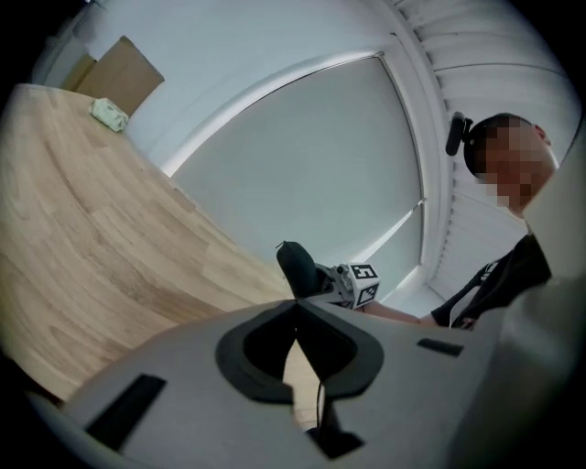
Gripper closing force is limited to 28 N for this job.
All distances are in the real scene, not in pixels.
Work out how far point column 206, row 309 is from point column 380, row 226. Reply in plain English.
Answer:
Just about 160.8cm.
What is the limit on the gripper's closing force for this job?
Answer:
The gripper's closing force is limited to 28 N.
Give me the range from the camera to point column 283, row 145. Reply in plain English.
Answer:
Around 72.4cm.
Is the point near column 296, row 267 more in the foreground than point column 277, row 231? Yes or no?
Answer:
yes
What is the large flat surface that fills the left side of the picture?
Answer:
A wooden tabletop
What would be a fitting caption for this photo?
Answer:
A fisheye view from a gripper shows a wooden table and a person with a head-mounted device holding another gripper.
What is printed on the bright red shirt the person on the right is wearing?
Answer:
The shirt is black, not red
